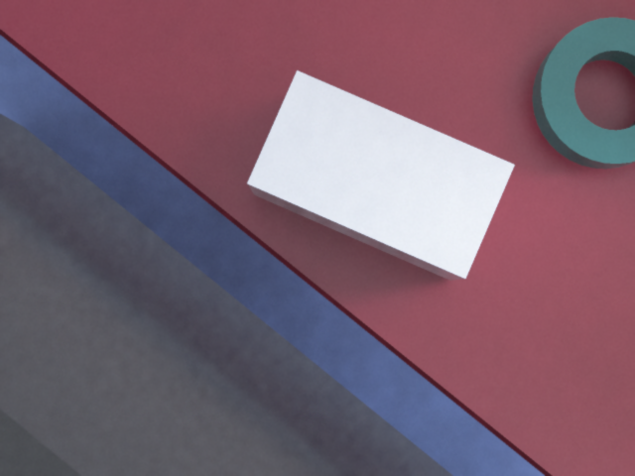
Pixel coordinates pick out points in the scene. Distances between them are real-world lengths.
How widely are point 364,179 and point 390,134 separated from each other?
20 millimetres

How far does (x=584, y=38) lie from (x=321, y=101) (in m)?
0.11

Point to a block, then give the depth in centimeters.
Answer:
(379,178), 43.5 centimeters

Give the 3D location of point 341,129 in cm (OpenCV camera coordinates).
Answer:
(0.9, -4.0, 43.5)

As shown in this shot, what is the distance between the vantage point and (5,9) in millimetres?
488

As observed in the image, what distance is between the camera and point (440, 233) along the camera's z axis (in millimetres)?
433

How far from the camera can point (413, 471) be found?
0.84m

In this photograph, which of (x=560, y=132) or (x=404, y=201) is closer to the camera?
(x=404, y=201)

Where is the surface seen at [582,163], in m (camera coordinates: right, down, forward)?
(0.108, -0.031, 0.479)

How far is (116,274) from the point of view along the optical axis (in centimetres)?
59.2

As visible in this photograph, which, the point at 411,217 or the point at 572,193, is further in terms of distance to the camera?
the point at 572,193

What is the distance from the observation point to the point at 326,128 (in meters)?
0.43

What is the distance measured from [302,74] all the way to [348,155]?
0.114ft

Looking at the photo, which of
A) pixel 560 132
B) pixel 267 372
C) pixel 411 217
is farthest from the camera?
pixel 267 372

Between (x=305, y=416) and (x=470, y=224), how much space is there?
0.23 m

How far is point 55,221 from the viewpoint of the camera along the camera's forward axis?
0.60m

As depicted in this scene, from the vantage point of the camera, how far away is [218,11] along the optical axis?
0.49 m

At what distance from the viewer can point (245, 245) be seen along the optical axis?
118.7 cm
